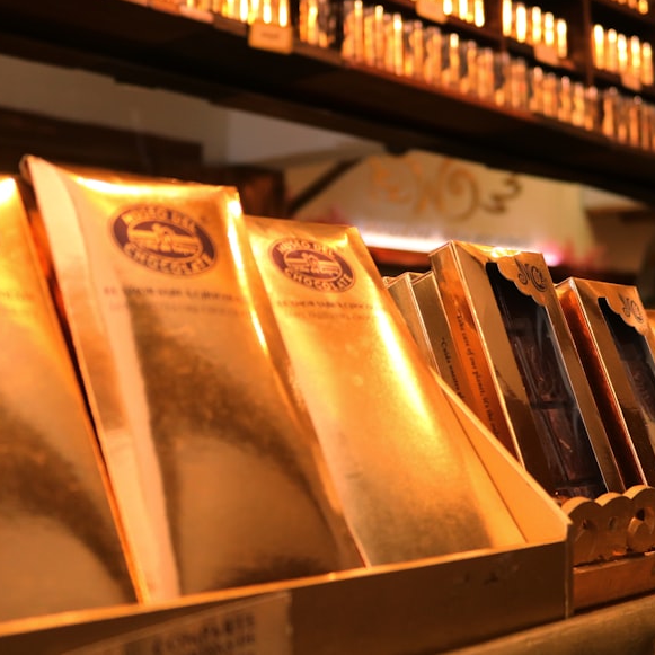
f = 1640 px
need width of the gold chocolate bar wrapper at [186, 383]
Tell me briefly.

Just about 0.09 meters.

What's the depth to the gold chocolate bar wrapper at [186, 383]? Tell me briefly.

Maybe 0.70 meters.

